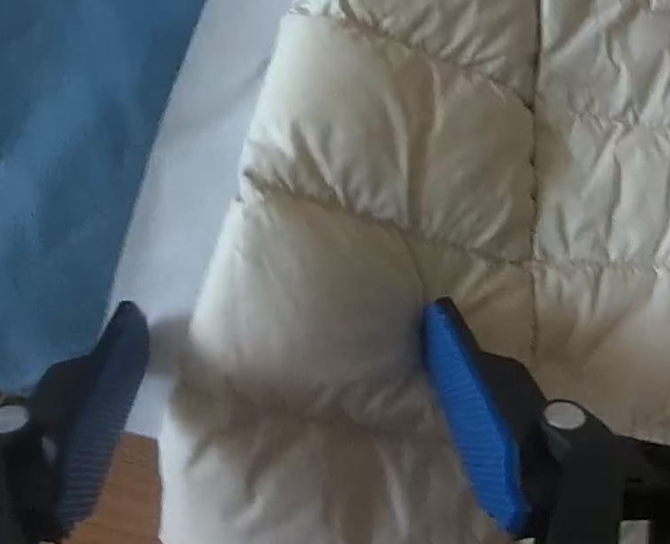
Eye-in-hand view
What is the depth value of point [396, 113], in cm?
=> ~12.8 centimeters
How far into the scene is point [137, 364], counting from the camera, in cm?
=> ~11.4 centimeters
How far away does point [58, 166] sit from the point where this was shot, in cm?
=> ~12.7 centimeters
